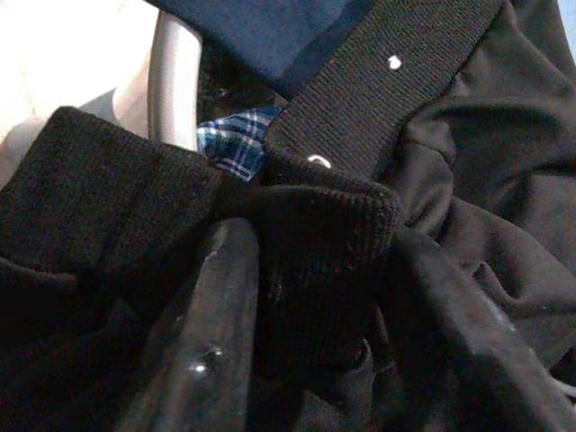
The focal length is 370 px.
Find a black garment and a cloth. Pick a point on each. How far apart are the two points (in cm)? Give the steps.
Black garment: pixel (463, 132), depth: about 15.0 cm
Cloth: pixel (229, 139), depth: about 12.2 cm
Offset in the image plane: about 9.2 cm
Depth offset = 15.0 - 12.2 = 2.8 cm
Straight-line distance = sqrt(offset in the image plane^2 + depth offset^2) = sqrt(9.2^2 + 2.8^2) = 9.6 cm
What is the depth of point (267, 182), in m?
0.115
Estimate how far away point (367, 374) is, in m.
0.099
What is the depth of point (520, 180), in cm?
15.4
